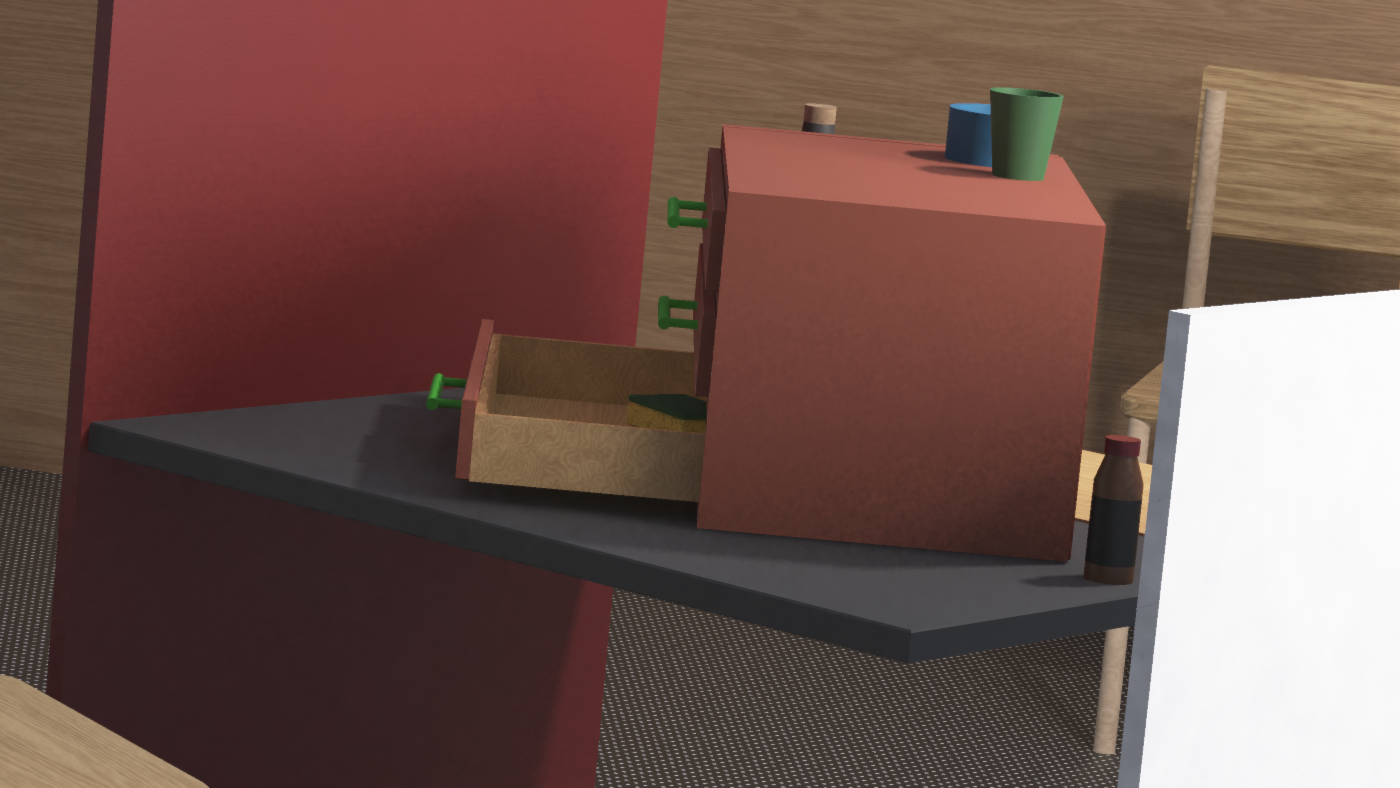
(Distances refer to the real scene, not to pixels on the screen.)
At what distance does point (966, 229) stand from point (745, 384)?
0.750 ft

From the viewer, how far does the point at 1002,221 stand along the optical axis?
446.0 cm

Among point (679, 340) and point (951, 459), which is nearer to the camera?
point (951, 459)

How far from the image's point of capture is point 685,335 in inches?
302.14

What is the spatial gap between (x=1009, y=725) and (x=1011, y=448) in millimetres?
2367

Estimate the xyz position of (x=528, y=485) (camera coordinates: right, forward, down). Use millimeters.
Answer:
(-147, 4522, 78)

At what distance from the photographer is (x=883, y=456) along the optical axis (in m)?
4.49

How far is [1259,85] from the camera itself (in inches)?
273.38

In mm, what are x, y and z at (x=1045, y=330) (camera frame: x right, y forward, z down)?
(293, 4475, -54)

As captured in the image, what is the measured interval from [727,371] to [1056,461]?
0.29 metres

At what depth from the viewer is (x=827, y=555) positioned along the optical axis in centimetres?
444.7

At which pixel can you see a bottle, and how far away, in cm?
(1115,513), 442.7 cm

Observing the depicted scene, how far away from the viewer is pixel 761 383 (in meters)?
4.48

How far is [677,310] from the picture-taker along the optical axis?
7.67m

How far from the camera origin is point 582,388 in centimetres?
497.0

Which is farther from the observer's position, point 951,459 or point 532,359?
point 532,359

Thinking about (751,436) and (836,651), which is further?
(836,651)

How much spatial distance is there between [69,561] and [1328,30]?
10.087 ft
